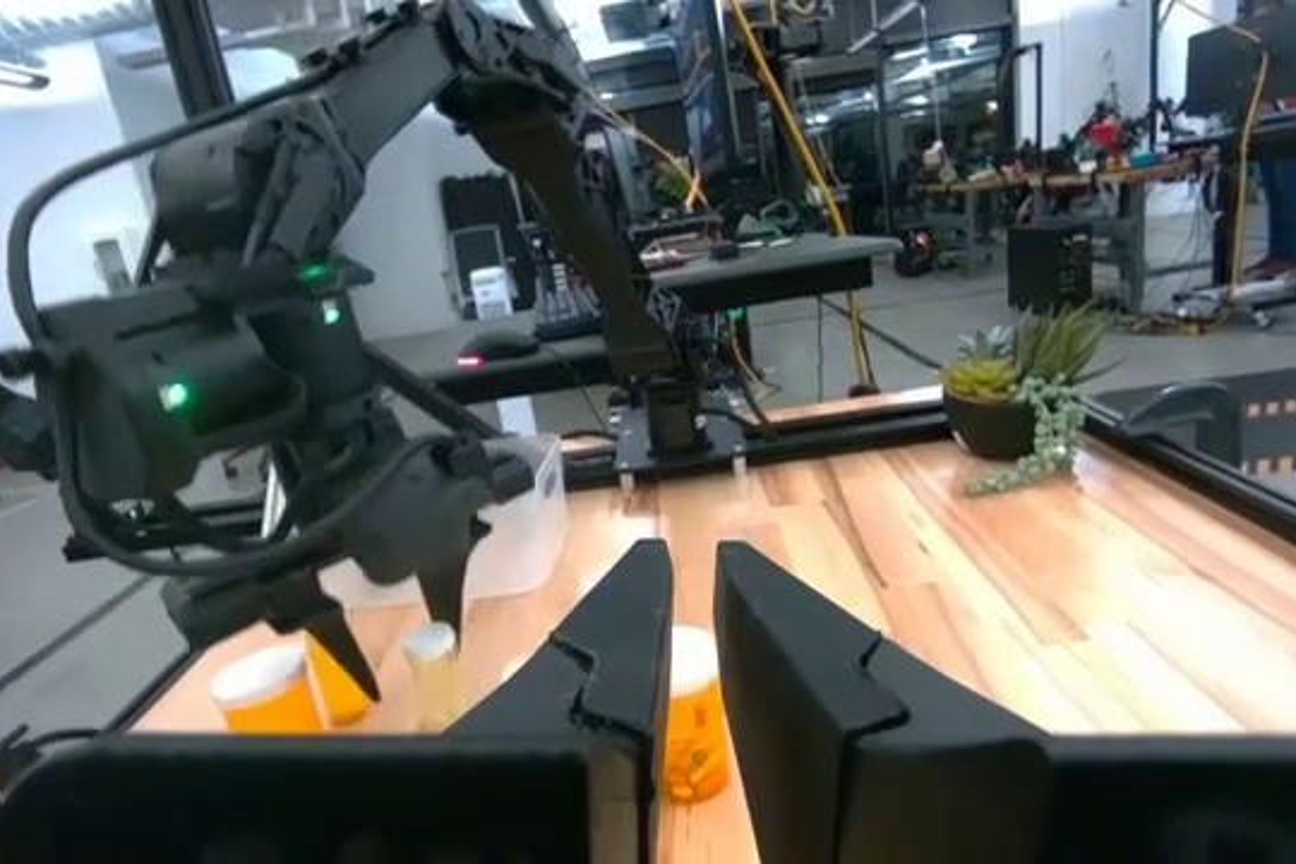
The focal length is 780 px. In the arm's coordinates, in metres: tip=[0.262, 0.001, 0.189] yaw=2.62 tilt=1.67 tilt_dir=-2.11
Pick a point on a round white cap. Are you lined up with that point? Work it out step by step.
Round white cap: at (430, 639)
Spot straight below the gripper: below the image
Error right in the image ≈ -0.141 m
Error up in the image ≈ 0.279 m
Image right, in the arm's axes = (cos(yaw), sin(yaw)) = (cos(2.62), sin(2.62)) = (-0.867, 0.498)
Image up, in the arm's axes = (-sin(yaw), cos(yaw)) = (-0.498, -0.867)
Move = error right · image right + error up · image up = -0.141 · (-0.867, 0.498) + 0.279 · (-0.498, -0.867) = (-0.017, -0.312) m
New position = tip + move = (0.262, 0.001) + (-0.017, -0.312) = (0.245, -0.311) m
Distance to move = √((-0.017)² + (-0.312)²) = 0.312 m
Lined up (within 0.02 m)? 0.312 ≥ 0.02, so no
